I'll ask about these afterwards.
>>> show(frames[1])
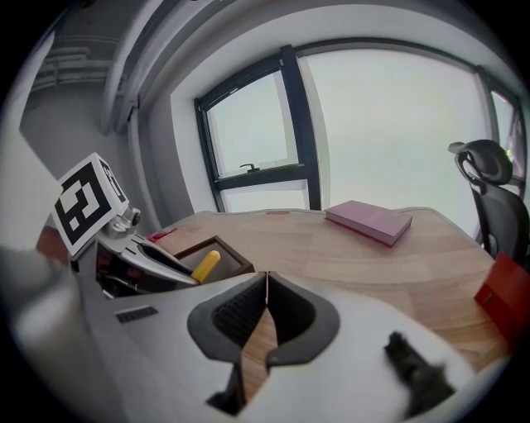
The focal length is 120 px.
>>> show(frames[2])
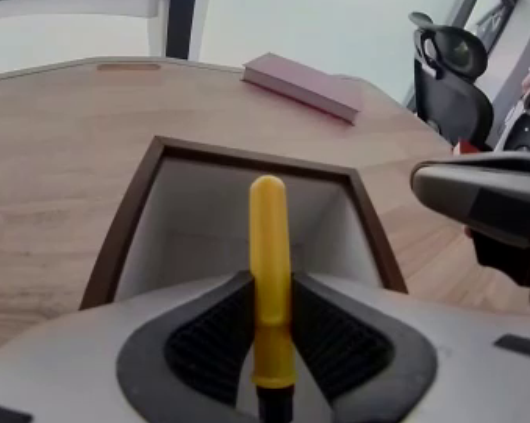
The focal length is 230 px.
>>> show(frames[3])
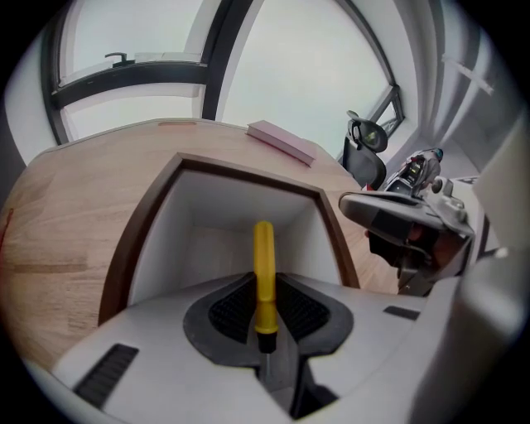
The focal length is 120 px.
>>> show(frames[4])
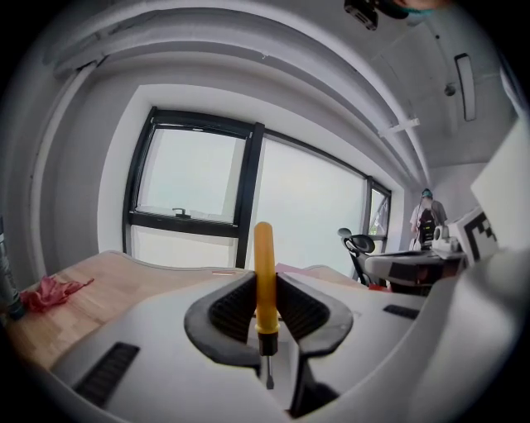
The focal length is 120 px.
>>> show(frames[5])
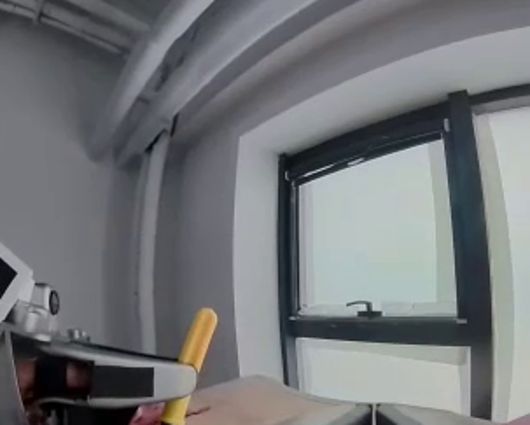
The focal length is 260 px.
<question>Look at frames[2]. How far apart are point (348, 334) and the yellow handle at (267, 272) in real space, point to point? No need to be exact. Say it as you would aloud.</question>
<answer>two inches</answer>
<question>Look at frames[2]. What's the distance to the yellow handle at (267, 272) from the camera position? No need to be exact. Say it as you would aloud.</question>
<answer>four inches</answer>
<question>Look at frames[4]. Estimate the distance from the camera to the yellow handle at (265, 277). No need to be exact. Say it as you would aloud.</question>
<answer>four inches</answer>
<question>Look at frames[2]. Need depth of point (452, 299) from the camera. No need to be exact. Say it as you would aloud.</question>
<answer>nine inches</answer>
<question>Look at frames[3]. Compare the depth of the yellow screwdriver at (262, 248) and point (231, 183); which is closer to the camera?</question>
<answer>point (231, 183)</answer>
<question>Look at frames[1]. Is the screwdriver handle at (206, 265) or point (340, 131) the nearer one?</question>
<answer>the screwdriver handle at (206, 265)</answer>
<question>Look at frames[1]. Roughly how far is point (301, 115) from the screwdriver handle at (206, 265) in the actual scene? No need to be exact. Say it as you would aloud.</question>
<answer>thirty-three inches</answer>
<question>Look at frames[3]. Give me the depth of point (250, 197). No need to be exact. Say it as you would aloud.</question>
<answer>four inches</answer>
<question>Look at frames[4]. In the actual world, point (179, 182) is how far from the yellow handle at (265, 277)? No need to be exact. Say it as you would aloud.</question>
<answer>forty inches</answer>
